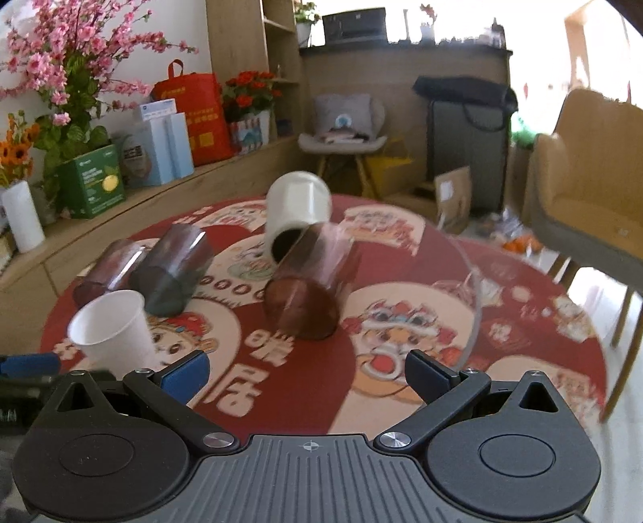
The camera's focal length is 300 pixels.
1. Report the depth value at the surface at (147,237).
49.7 cm
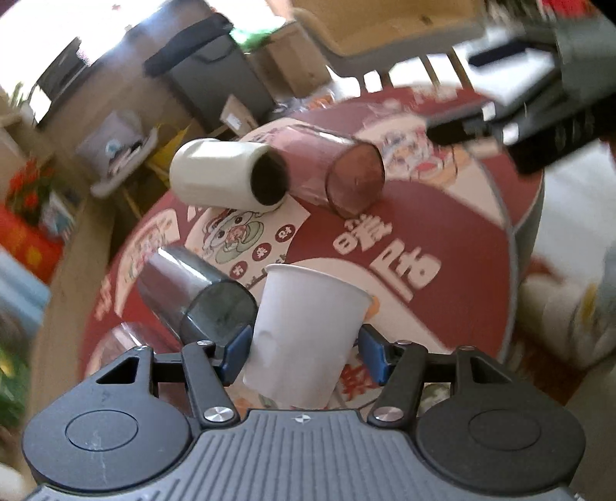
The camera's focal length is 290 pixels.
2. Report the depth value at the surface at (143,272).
22.4 cm
